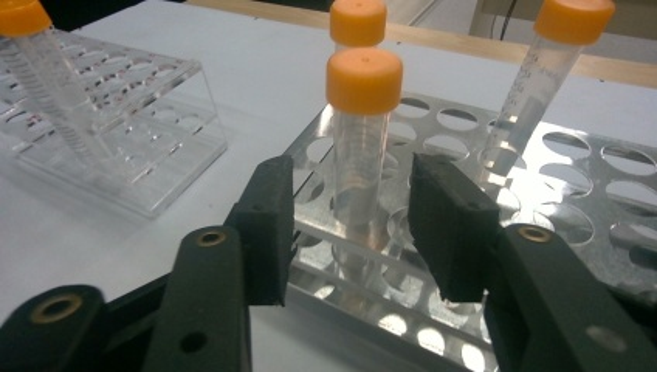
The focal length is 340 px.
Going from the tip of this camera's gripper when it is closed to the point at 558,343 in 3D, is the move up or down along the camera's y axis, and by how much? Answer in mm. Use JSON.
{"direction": "down", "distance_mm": 17}

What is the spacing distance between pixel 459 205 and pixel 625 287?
0.059 metres

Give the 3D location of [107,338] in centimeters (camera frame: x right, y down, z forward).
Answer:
(-4.0, 2.8, 6.0)

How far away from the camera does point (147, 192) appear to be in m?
0.232

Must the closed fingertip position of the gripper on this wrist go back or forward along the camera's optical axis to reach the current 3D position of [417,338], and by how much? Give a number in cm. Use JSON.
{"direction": "forward", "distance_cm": 3.8}

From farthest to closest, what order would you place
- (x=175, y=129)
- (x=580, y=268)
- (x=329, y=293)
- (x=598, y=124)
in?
(x=598, y=124) → (x=175, y=129) → (x=329, y=293) → (x=580, y=268)

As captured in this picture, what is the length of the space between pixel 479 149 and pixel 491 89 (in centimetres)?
20.3

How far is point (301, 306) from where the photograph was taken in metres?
0.177

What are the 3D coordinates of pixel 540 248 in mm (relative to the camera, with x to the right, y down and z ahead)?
(42, 13, 67)

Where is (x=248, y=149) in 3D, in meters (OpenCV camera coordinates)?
(-0.062, -0.028, 0.265)

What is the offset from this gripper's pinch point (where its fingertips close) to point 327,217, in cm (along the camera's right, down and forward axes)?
(-0.9, 0.5, 1.1)

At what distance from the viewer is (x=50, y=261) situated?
0.201 m

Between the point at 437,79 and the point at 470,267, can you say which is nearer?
the point at 470,267

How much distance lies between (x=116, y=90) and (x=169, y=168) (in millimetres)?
67

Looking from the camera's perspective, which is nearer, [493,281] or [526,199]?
[493,281]

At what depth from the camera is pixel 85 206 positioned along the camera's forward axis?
9.02 inches

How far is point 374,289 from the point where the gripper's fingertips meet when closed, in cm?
4.1

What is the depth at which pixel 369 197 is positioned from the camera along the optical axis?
0.117 meters

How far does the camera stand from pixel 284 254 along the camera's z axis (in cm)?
8.3

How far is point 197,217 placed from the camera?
22.0cm

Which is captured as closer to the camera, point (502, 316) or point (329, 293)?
point (502, 316)

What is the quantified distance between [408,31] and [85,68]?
37.8 cm

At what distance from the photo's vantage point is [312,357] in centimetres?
15.9

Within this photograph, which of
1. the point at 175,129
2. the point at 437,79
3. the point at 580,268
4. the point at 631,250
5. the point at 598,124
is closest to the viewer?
the point at 580,268

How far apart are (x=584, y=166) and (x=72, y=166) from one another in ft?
1.064

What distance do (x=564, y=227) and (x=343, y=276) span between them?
0.268ft

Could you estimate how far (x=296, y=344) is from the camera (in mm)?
164
